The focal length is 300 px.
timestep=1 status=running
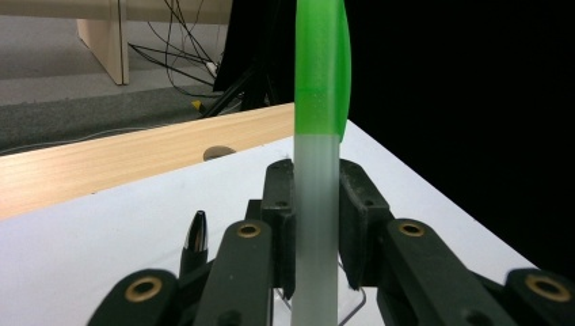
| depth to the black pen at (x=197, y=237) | 10 centimetres |
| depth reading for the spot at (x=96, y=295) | 21 centimetres |
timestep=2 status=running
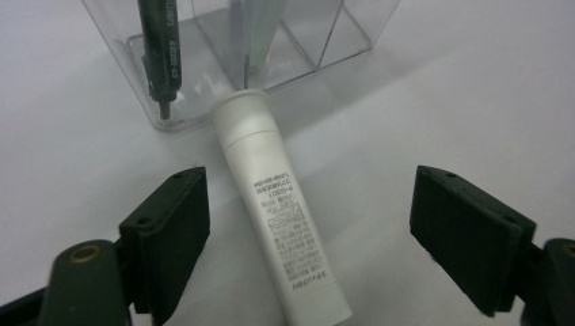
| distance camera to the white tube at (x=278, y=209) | 10 centimetres |
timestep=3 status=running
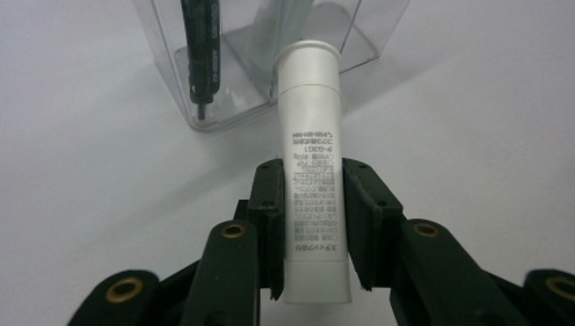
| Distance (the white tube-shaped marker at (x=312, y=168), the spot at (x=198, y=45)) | 6 centimetres |
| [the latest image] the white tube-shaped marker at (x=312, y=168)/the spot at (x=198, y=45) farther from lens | The spot at (x=198, y=45) |
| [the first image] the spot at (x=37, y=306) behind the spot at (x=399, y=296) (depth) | 13 centimetres |
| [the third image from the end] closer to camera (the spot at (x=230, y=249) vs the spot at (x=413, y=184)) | The spot at (x=230, y=249) |
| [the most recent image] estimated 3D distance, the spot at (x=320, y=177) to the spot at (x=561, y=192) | 16 centimetres |
